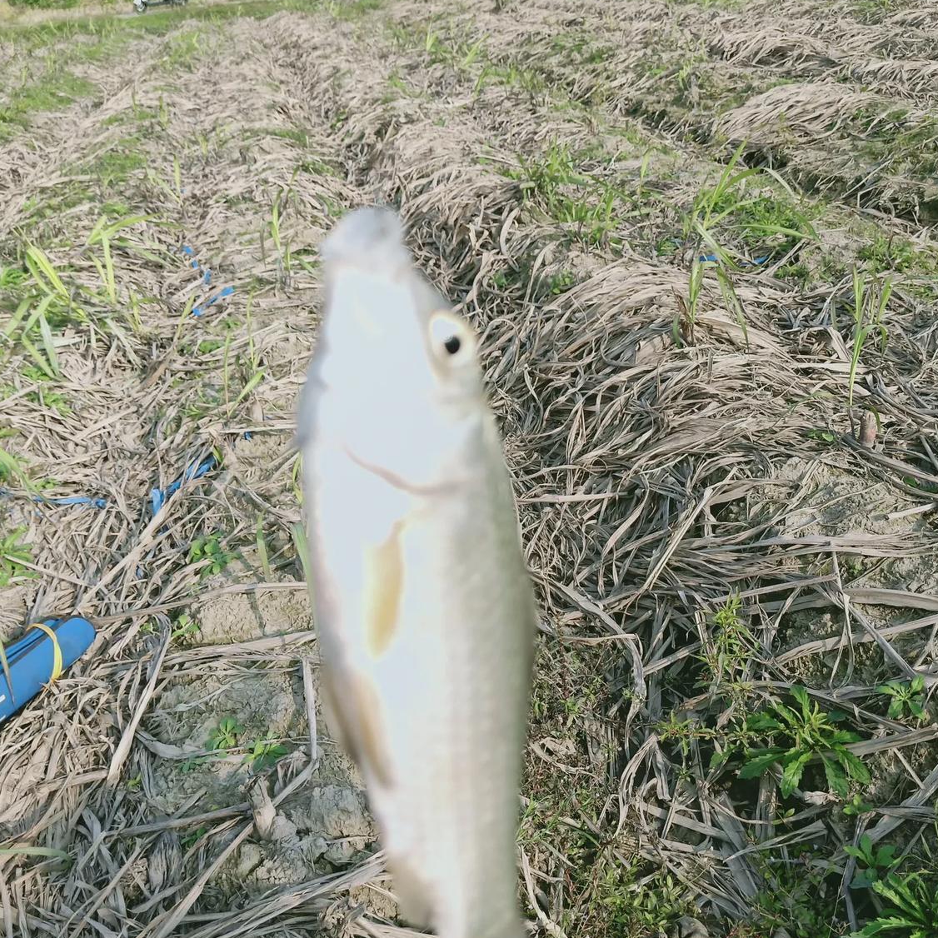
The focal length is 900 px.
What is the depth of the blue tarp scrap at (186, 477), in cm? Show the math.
Opposite edges: (149, 505), (214, 454)
Real size ≈ 31.4 cm
Size in pixels = √((214 - 149)² + (505 - 454)²) = 83 px
Distance = focal length × real size / size in pixels = 900 × 31.4 / 83 = 340.5 cm
